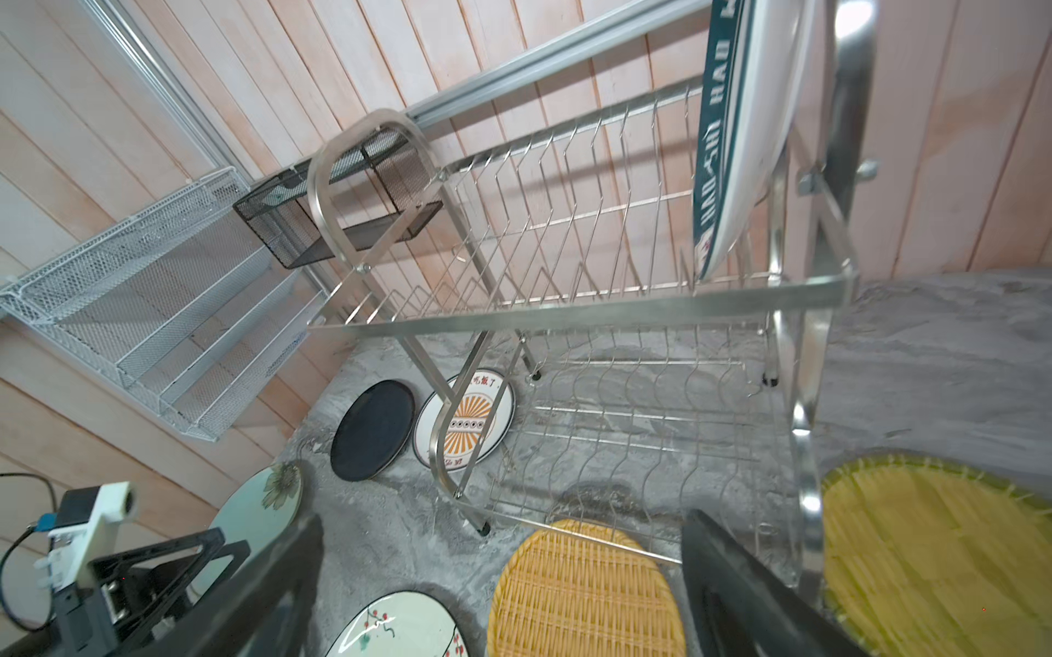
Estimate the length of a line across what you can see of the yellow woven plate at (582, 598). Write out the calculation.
Real span ≈ 16.9 cm
Opposite edges: (494, 593), (671, 593)
Apparent span = 671 − 494 = 177 px
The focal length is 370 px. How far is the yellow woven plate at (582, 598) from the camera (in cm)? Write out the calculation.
Depth = focal length × real span ÷ apparent span = 370 × 16.9 ÷ 177 = 35.3 cm
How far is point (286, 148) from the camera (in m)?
0.697
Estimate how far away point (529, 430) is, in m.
0.532
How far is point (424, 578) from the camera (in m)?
0.441
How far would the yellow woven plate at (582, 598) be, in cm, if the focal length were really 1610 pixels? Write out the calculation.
Depth = focal length × real span ÷ apparent span = 1610 × 16.9 ÷ 177 = 153.7 cm
